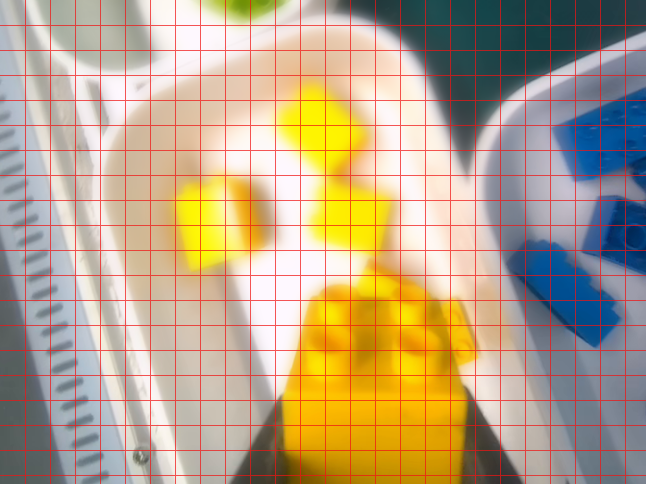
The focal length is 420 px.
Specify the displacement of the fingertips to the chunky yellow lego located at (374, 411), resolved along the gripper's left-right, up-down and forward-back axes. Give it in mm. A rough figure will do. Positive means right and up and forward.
(+3, +21, -14)
